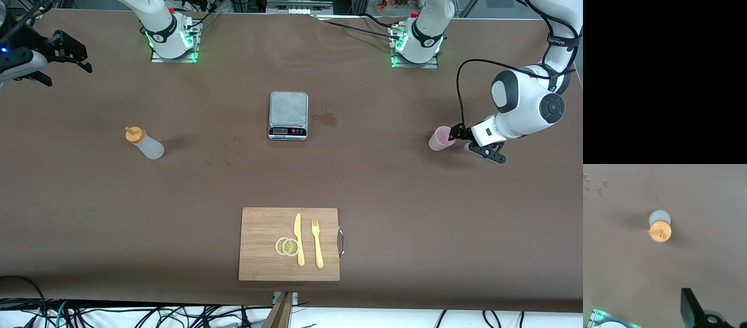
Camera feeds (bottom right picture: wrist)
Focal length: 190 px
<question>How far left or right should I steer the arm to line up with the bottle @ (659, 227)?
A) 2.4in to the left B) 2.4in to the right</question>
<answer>B</answer>
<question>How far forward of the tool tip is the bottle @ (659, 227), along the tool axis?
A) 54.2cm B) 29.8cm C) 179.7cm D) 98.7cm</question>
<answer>B</answer>
